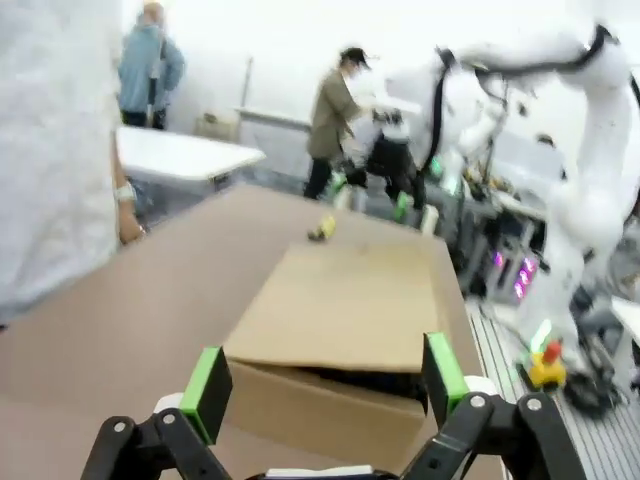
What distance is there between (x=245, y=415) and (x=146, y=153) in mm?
1082

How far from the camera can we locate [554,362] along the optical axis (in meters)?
0.620

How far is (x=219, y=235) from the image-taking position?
67.9cm

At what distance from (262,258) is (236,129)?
337.0cm

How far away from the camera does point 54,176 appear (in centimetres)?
37.8

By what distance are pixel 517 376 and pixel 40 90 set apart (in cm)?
96.1

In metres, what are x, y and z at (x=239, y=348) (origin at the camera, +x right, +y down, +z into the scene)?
(-0.070, 0.089, 0.299)

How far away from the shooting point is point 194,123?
13.038ft

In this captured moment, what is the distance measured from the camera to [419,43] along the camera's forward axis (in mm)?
3298

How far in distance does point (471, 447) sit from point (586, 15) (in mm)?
4754

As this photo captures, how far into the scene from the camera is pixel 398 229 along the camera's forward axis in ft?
3.098

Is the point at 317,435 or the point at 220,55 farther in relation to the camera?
the point at 220,55

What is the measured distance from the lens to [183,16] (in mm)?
3465

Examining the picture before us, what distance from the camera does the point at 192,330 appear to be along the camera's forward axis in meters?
0.425

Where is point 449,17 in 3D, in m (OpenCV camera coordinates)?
(1.346, -2.392, 3.111)

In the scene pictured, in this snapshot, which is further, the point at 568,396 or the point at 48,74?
the point at 568,396

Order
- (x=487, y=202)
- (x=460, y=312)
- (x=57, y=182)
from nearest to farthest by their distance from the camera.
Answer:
(x=57, y=182) < (x=460, y=312) < (x=487, y=202)

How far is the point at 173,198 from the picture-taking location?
2.862m

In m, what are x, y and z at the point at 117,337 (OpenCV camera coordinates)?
(-0.241, 0.109, 0.372)

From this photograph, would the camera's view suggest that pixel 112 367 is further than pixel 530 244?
No

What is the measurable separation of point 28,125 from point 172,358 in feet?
1.088

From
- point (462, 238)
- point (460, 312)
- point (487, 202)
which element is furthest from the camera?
point (462, 238)

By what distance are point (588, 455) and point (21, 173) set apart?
3.315 ft
